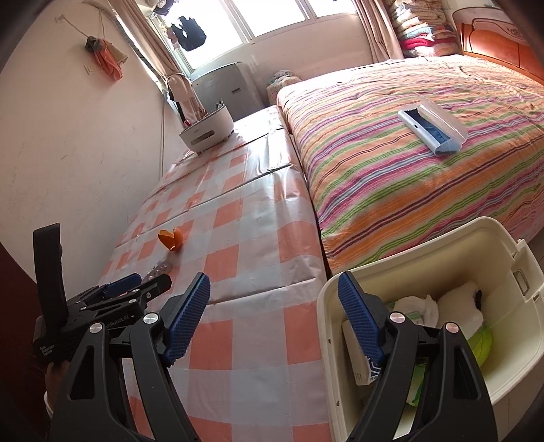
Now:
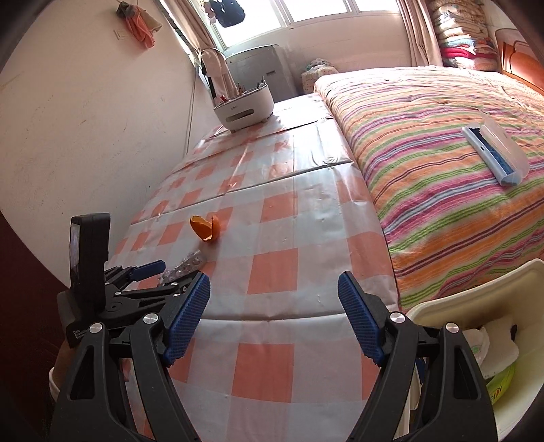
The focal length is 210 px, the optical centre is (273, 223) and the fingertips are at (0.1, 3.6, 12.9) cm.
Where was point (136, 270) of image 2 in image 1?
[110, 286]
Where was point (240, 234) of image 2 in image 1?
[198, 241]
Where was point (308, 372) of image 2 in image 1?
[243, 342]
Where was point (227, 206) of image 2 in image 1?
[190, 220]
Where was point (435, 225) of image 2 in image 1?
[360, 206]
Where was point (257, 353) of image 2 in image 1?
[206, 331]
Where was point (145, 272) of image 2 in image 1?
[122, 285]
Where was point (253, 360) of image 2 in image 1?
[204, 337]
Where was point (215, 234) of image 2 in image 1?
[178, 243]
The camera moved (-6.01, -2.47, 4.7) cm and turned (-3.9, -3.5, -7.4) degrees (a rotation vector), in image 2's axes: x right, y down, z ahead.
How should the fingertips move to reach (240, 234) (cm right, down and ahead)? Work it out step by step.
Match in image 1: (198, 241)
Lens distortion: too large to triangulate
Estimated depth ~ 29.5 cm
Right of the camera = (x - centre x) * depth / focal length = (240 - 273) * 29.5 / 210 = -4.6 cm
Down from the camera = (y - centre y) * depth / focal length = (234 - 223) * 29.5 / 210 = 1.5 cm
Offset = (right, down, depth) - fingertips = (-4.6, 1.5, 29.5) - (0.1, 3.6, 12.9) = (-4.7, -2.1, 16.6) cm
Between the fingers? no
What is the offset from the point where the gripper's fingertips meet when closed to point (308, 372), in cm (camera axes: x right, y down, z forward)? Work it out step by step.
Match in image 1: (243, 342)
Lens distortion: too large to triangulate
Estimated depth ~ 13.8 cm
Right of the camera ~ 2.9 cm
Down from the camera ~ 12.2 cm
Offset = (right, down, depth) - fingertips = (2.9, 12.2, 13.8) - (0.1, 3.6, 12.9) = (2.8, 8.6, 0.9) cm
Between the fingers? no
